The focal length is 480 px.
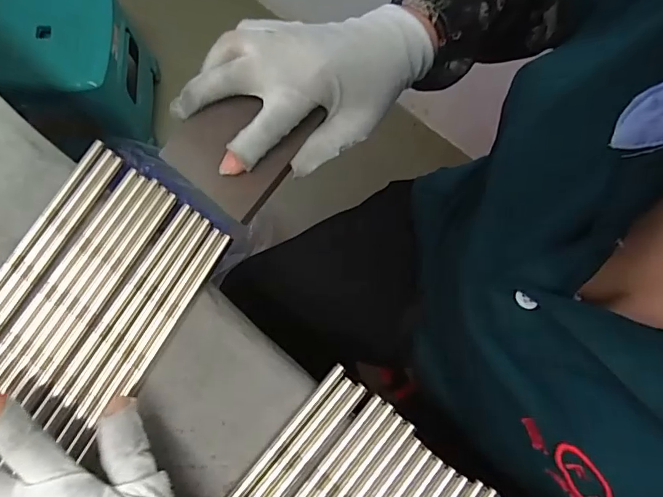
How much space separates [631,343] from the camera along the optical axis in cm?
20.3

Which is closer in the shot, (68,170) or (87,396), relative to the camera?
(87,396)

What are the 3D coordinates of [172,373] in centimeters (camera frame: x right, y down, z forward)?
(-9.5, 7.4, 27.9)

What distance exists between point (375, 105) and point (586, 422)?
19.0 cm

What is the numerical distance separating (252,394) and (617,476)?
176 millimetres

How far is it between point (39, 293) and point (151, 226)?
3.04 inches

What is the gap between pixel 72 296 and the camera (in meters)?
0.276

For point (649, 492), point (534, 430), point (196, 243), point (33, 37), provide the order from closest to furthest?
point (649, 492) < point (534, 430) < point (196, 243) < point (33, 37)

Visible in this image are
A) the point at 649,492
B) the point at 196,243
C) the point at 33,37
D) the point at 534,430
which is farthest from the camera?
the point at 33,37

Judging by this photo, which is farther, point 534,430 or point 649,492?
point 534,430

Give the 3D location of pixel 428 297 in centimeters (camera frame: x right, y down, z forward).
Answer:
(8.3, 4.2, 43.8)

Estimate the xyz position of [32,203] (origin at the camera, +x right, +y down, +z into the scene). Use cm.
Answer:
(-19.4, -2.9, 28.7)

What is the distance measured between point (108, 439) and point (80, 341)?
0.070 meters

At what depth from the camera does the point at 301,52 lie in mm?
267

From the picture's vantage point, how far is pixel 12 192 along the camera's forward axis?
28.8 centimetres

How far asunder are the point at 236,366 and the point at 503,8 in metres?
0.285

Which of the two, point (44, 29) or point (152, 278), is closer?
point (152, 278)

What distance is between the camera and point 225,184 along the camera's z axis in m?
0.281

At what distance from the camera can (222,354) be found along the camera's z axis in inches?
11.26

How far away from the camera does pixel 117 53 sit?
2.736 ft

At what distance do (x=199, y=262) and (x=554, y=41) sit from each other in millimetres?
301

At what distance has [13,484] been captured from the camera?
0.716 ft

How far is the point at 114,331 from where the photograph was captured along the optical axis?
0.909 feet
